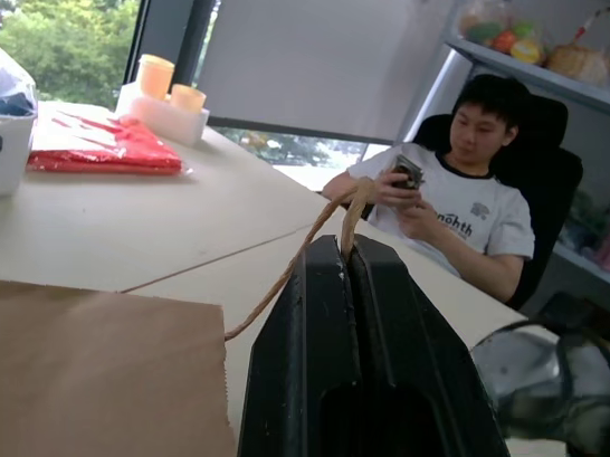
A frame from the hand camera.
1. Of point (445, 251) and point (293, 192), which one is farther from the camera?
point (445, 251)
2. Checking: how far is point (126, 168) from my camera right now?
57.3 cm
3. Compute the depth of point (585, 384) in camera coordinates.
28.2 cm
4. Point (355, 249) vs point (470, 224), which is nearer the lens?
point (355, 249)
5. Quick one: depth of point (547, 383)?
28.5 cm
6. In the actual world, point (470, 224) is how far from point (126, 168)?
77.7 cm
